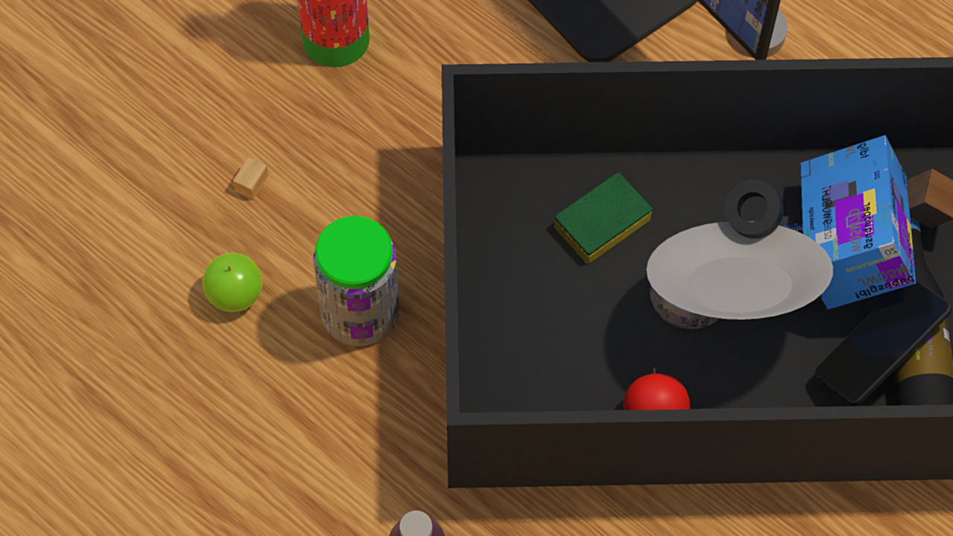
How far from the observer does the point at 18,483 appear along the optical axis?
2101 millimetres

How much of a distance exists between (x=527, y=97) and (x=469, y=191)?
142 millimetres

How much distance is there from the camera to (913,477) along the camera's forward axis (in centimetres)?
210.2

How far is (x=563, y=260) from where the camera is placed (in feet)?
7.26

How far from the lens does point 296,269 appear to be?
2.21 metres

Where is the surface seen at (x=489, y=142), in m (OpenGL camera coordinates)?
(0.014, 0.137, -2.249)

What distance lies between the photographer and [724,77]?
7.014 ft

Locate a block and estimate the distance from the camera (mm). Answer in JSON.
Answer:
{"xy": [250, 178], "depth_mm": 2233}

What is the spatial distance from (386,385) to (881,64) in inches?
24.00

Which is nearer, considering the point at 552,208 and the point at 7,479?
the point at 7,479

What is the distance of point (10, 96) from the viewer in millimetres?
2305

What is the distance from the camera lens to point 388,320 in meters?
2.14

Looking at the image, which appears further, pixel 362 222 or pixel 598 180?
pixel 598 180

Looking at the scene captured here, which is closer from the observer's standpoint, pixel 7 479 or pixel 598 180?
pixel 7 479

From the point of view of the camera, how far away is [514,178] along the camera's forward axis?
88.94 inches

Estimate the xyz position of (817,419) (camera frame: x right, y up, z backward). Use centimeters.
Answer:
(32.2, -14.3, -195.6)

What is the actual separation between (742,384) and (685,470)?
0.13 m

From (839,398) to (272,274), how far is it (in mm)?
612

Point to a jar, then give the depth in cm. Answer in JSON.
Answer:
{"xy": [357, 281], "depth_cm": 203.9}
